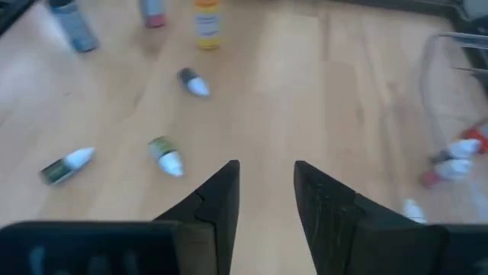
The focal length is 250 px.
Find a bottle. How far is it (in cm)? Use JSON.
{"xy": [66, 165], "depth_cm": 24.2}
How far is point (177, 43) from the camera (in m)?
0.361
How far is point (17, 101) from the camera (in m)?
0.294
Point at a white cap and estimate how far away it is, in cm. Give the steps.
Location: (170, 160)
Edge pixels: (166, 153), (174, 176)
Size in the image = √((174 − 166)² + (176 − 153)²) = 24 px
True size ≈ 2.4 cm
Depth = focal length × true size / size in the image = 250 × 2.4 / 24 = 25.0 cm
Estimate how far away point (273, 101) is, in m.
0.315
